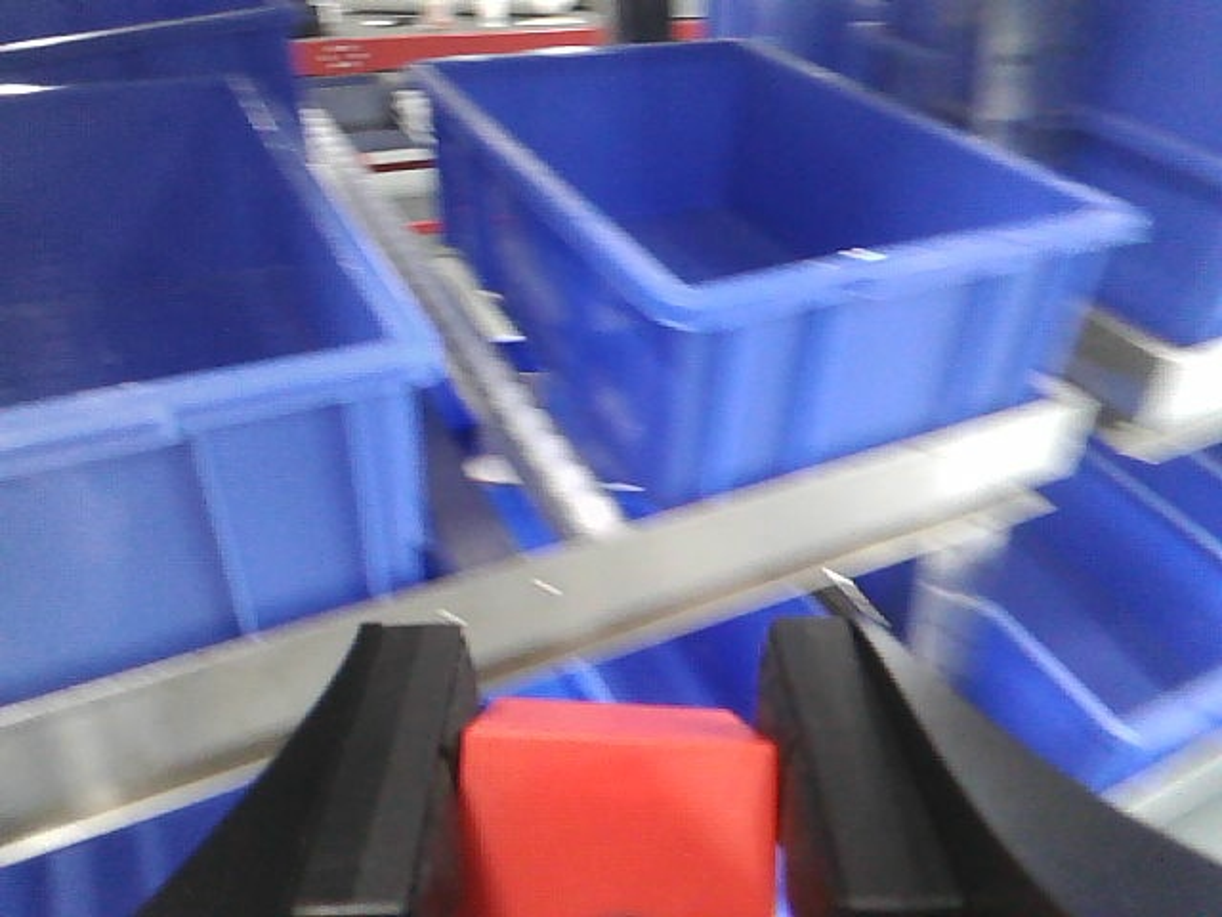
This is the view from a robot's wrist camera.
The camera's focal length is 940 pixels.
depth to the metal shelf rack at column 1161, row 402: 733 millimetres
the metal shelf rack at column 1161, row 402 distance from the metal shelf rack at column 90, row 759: 754 millimetres
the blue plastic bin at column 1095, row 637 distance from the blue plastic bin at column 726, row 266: 746 millimetres
